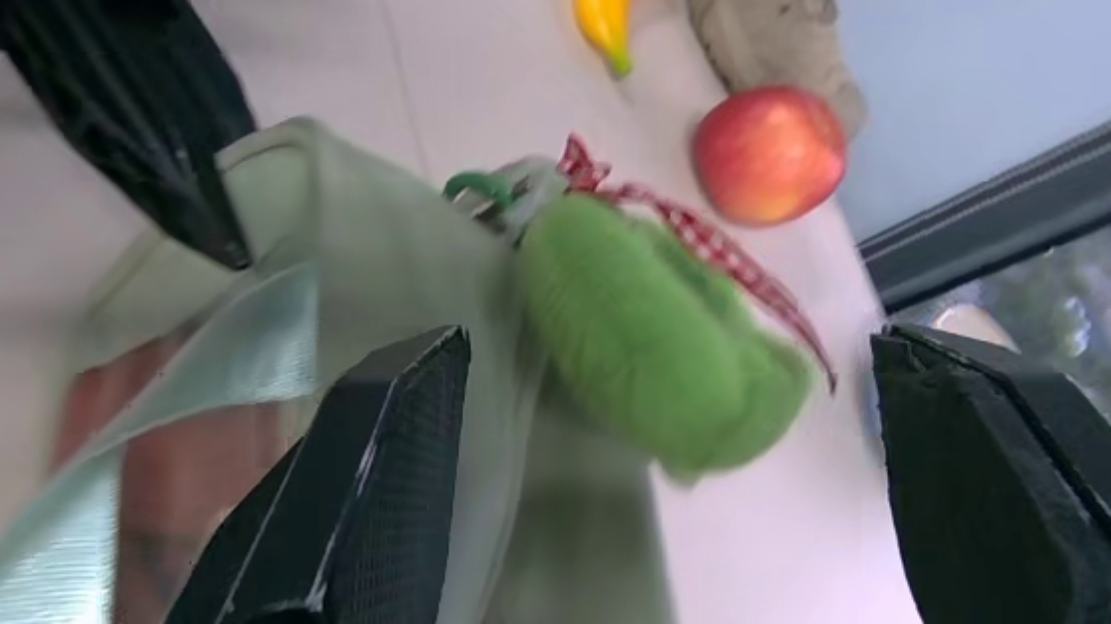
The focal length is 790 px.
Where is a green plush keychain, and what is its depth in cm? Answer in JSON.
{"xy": [657, 345], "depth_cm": 12.9}
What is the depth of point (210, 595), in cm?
6.1
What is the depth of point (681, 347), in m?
0.13
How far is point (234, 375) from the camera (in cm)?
13.8
